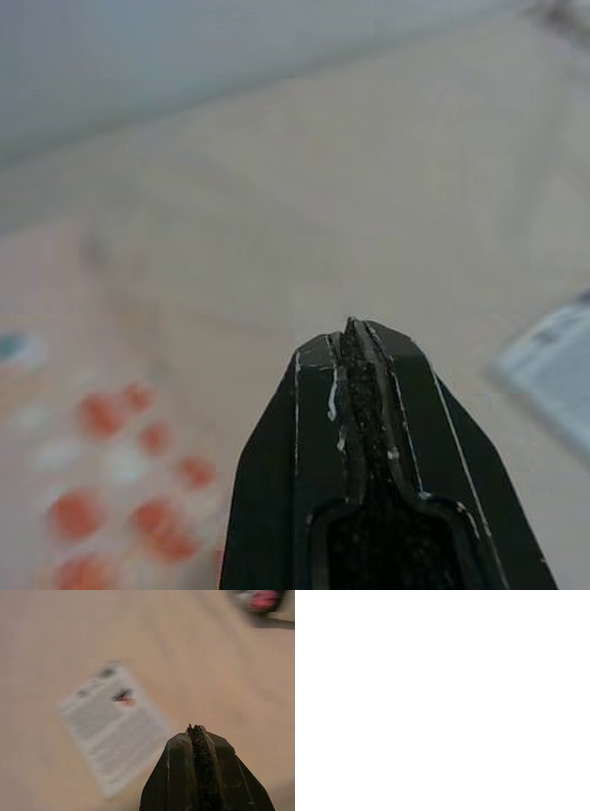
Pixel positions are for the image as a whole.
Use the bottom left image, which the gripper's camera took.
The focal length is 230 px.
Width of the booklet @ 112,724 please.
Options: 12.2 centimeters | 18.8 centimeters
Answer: 12.2 centimeters
